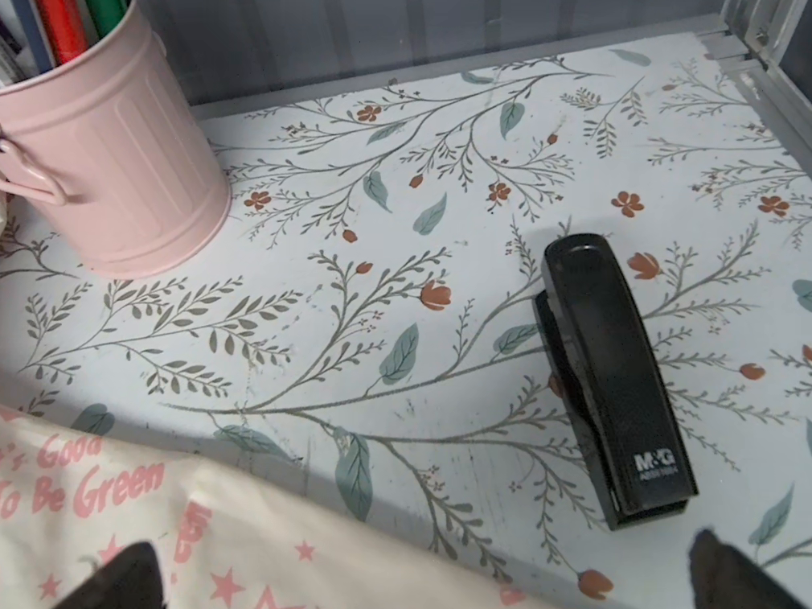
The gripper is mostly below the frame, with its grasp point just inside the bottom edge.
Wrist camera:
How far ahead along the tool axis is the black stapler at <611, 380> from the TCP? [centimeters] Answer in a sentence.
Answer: The approach-axis offset between the TCP and the black stapler at <611, 380> is 10.2 centimeters.
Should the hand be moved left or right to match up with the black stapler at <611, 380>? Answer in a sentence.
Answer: To grasp the black stapler at <611, 380>, the jaws have to slide right.
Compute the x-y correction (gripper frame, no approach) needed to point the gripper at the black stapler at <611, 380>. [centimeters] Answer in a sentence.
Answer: Aligning the claw with the black stapler at <611, 380> in the gripper frame takes 6.2 centimeters right and 3.6 centimeters down.
